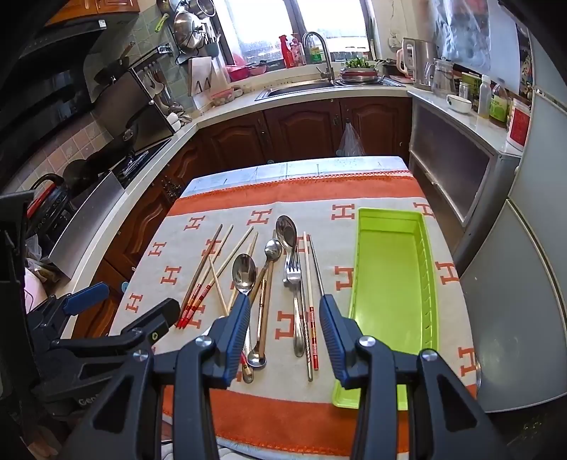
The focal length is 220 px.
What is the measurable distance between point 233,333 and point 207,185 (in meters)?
0.609

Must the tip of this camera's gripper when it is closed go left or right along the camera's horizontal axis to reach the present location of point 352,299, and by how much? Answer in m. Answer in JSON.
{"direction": "right", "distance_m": 0.082}

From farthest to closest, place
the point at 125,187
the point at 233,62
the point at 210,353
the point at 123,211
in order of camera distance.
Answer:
the point at 233,62 > the point at 125,187 > the point at 123,211 > the point at 210,353

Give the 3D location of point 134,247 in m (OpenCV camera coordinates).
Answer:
(-0.471, 0.012, 0.565)

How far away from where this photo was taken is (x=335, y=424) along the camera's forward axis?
18.8 cm

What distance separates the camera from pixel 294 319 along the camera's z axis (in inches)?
11.69

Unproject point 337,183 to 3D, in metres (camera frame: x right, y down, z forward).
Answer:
(0.122, -0.140, 0.477)

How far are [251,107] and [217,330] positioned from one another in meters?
1.040

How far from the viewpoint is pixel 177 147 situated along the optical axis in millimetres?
768

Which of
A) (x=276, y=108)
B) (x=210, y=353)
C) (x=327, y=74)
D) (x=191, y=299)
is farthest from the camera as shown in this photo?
(x=327, y=74)

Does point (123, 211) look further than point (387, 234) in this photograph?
Yes

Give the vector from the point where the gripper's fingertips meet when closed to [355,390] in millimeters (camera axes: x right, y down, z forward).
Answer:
(86, 142, 81)

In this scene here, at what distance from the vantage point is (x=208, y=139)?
99.5 cm

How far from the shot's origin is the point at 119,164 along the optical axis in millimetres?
751

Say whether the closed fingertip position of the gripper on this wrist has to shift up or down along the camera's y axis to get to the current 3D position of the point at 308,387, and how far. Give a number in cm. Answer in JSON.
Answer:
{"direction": "down", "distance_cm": 14.5}

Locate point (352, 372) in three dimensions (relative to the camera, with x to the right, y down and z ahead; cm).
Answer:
(2.6, 4.9, 6.9)

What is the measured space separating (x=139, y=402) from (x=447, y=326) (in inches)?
13.35

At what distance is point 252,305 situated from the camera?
0.326 m

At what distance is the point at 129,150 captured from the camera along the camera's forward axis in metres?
0.695

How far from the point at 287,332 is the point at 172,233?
1.269 ft

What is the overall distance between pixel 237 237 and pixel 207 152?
83.4cm

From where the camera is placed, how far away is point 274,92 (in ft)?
3.384

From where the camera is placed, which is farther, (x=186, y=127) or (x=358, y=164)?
(x=186, y=127)

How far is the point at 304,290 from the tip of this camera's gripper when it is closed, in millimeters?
200

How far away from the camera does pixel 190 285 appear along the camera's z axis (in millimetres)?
369

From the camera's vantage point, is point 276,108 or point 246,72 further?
point 246,72

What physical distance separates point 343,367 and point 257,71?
5.358 feet
